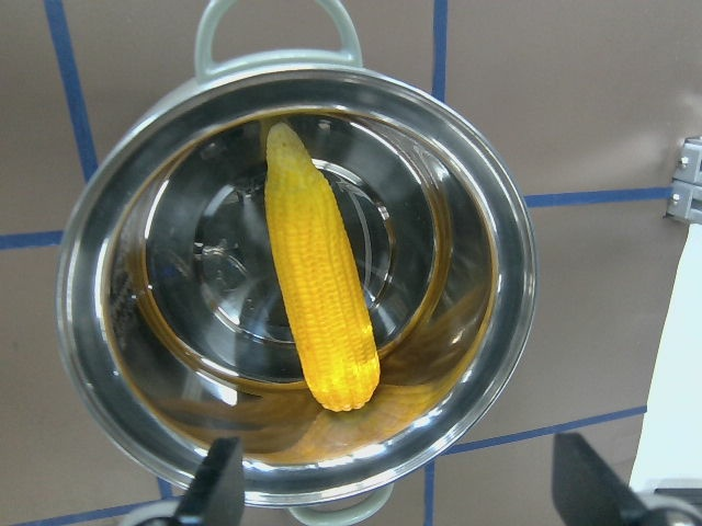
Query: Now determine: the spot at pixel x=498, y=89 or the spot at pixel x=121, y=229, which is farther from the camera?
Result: the spot at pixel x=498, y=89
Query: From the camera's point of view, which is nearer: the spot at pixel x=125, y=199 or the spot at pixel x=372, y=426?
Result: the spot at pixel x=125, y=199
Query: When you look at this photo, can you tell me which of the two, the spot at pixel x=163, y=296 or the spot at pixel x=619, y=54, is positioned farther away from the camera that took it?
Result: the spot at pixel x=619, y=54
